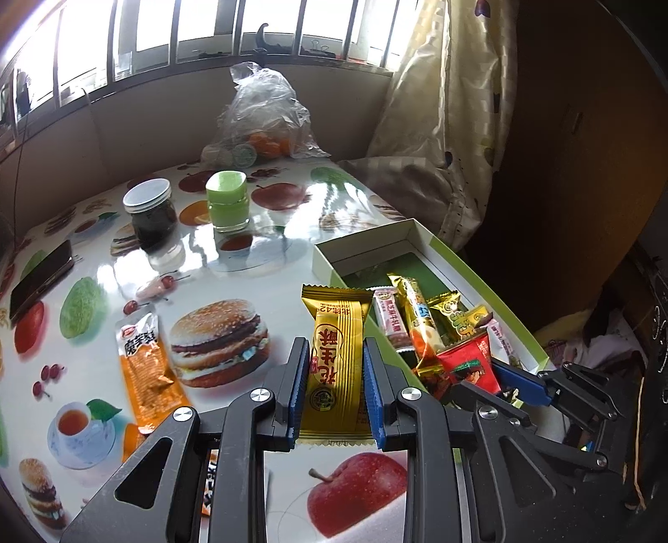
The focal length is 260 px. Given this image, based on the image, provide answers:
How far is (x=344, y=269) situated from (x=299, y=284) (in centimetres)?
5.3

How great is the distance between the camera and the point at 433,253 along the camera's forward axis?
0.994ft

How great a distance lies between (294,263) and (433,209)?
0.475 m

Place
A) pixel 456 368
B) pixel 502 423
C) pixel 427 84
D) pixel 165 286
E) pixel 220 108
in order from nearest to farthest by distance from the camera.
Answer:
1. pixel 502 423
2. pixel 456 368
3. pixel 165 286
4. pixel 220 108
5. pixel 427 84

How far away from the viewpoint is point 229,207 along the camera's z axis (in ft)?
0.913

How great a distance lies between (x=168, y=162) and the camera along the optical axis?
42.9cm

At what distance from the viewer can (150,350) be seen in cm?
18.0

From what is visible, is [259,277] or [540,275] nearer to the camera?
[259,277]

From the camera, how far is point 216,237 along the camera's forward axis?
0.294 metres

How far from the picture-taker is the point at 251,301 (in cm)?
24.1

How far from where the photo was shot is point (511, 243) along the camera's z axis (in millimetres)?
767

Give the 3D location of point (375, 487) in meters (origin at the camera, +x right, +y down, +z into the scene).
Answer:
(0.033, 0.156, 0.145)

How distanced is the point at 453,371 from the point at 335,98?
66.6 centimetres

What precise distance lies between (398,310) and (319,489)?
0.565 ft

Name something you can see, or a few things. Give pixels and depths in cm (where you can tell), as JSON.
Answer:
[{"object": "green jar", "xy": [228, 200], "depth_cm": 27.1}, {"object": "phone", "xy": [40, 277]}, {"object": "dark jar", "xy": [149, 210], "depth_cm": 25.1}, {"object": "fruit-and-burger print tabletop", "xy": [267, 267], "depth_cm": 27.4}, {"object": "gold snack packet", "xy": [336, 359], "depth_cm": 10.9}, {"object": "orange snack sachet", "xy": [146, 368], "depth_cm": 16.8}]

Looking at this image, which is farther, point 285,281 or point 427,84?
point 427,84

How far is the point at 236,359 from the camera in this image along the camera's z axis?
0.200 metres

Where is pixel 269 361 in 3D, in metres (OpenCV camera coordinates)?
(-0.053, 0.069, 0.204)
